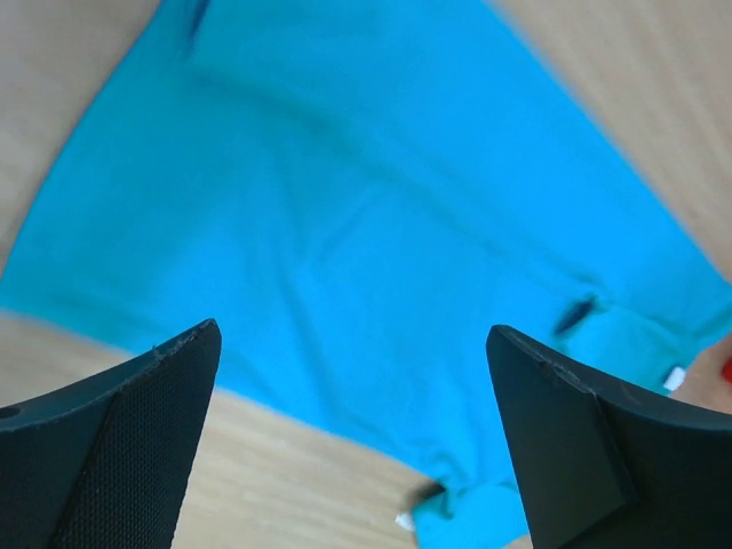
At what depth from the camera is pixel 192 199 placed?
259mm

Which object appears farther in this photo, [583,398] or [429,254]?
[429,254]

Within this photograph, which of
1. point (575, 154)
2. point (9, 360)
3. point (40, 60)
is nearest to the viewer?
point (40, 60)

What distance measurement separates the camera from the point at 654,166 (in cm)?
37.6

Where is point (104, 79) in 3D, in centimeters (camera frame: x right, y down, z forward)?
(-13.4, -10.1, 22.6)

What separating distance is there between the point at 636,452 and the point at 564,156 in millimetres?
311

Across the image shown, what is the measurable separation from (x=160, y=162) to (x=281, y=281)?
0.330ft

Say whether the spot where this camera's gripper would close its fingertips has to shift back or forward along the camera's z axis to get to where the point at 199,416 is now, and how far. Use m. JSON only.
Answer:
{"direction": "back", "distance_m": 0.020}

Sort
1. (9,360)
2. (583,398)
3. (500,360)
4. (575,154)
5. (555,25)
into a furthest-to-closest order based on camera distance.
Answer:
(575,154)
(555,25)
(9,360)
(500,360)
(583,398)

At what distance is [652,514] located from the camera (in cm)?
7.0

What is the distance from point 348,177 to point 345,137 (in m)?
0.025

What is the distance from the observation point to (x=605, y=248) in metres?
0.386

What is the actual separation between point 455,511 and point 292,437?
0.198 m

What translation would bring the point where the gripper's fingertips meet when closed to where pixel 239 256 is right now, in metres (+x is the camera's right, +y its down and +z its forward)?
(-0.076, -0.031, 0.131)

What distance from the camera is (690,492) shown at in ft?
0.201

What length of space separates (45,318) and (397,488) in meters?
0.304

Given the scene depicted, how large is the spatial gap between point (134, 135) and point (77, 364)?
5.55 inches

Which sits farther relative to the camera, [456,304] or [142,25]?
[456,304]

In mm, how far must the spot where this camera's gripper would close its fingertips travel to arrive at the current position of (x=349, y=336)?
180

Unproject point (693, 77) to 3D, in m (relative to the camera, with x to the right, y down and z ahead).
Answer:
(0.264, -0.162, 0.359)

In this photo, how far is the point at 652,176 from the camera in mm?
379

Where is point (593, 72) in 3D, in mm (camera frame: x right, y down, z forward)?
(165, -149, 325)

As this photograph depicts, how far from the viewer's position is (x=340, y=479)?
37.1cm

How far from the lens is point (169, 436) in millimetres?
109

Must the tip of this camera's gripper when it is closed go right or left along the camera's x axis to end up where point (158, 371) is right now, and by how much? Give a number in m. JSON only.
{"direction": "left", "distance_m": 0.045}

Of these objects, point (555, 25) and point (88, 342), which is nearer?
point (88, 342)

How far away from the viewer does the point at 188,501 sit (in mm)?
327
